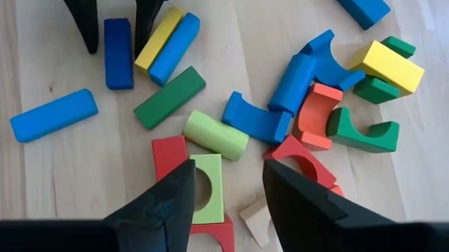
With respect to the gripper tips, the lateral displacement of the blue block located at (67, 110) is 14.5 centimetres to the left.
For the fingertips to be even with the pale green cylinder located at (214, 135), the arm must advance 11.3 centimetres.
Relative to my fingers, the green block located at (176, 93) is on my left.
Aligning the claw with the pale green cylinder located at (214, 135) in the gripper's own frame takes 0.5 centimetres to the left and 2.8 centimetres down.
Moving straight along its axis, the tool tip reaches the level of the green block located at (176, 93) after 14.2 centimetres.
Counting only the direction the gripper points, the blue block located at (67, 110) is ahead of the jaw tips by 12.7 centimetres.
